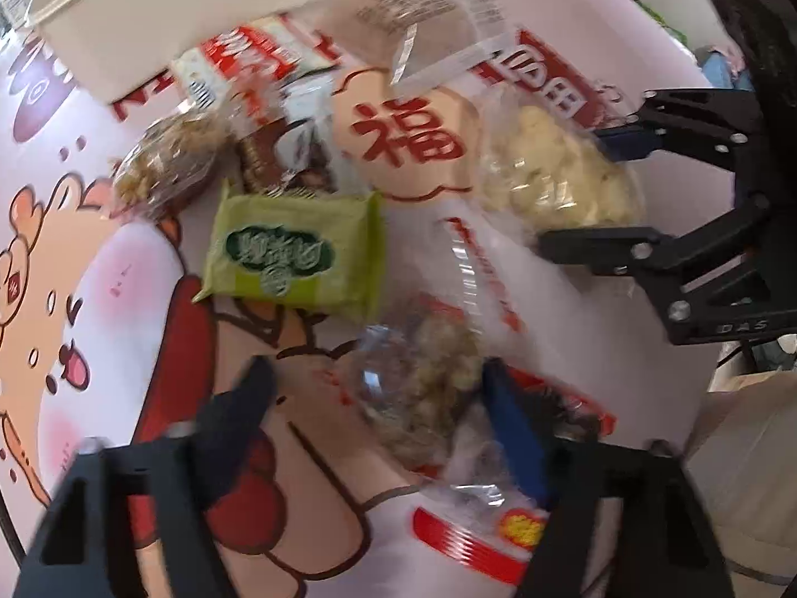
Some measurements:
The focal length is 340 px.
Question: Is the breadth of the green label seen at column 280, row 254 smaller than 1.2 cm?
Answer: No

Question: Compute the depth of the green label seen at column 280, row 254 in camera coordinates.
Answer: 11.1 cm

